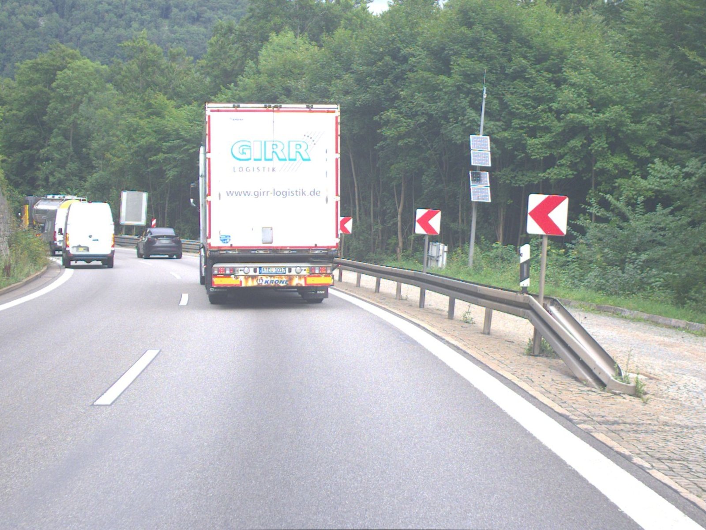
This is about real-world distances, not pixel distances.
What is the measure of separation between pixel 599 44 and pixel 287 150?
42902mm

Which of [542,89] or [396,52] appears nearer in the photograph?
[542,89]

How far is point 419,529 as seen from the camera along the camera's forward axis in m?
7.85

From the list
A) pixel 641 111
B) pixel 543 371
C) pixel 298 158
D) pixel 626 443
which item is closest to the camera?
pixel 626 443

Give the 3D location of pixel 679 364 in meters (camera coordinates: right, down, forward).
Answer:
(4.53, 1.37, 20.97)

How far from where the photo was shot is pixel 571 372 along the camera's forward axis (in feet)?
56.4

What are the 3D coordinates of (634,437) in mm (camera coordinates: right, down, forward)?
(2162, 1317, 11596)

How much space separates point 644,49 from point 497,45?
8307mm

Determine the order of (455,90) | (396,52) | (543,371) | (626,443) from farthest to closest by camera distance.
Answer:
(396,52), (455,90), (543,371), (626,443)

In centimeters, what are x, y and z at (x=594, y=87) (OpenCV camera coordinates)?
(1050, -766, 6574)

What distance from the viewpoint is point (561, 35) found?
67797 mm

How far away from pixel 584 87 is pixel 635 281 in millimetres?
20920

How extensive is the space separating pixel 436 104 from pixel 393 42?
32.5 ft

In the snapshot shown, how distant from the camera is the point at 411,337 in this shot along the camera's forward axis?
21742mm

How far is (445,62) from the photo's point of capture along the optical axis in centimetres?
7063

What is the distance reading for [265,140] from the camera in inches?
1104

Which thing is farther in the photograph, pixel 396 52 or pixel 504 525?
pixel 396 52

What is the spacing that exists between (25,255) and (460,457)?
128 feet

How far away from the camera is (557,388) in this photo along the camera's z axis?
1519cm

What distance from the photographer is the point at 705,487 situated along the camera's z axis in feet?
31.0

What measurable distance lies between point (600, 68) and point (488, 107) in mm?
5625

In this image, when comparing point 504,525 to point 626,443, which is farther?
point 626,443

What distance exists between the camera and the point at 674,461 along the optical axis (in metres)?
10.5
